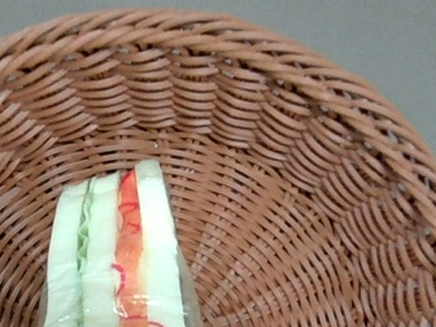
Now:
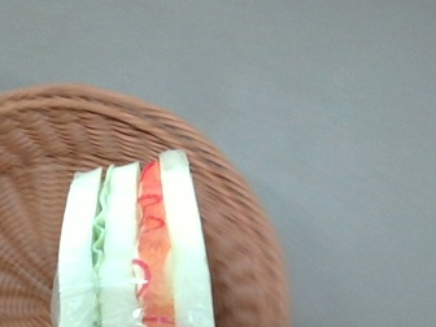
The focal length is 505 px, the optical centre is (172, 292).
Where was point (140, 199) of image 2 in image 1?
moved
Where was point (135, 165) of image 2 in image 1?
moved
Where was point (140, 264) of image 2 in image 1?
moved
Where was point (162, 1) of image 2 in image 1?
out of view
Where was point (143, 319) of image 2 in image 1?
moved
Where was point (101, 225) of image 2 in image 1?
moved
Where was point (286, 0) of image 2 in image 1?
out of view
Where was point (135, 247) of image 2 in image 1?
moved
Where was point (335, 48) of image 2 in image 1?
out of view
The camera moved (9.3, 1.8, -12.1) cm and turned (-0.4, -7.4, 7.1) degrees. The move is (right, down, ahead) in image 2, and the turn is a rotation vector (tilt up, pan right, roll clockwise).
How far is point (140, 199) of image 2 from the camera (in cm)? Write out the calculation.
In image 1: it moved, so can't triangulate
Depth by eye ~ 17.1 cm
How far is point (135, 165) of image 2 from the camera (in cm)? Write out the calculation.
In image 1: it moved, so can't triangulate
Depth by eye ~ 18.2 cm
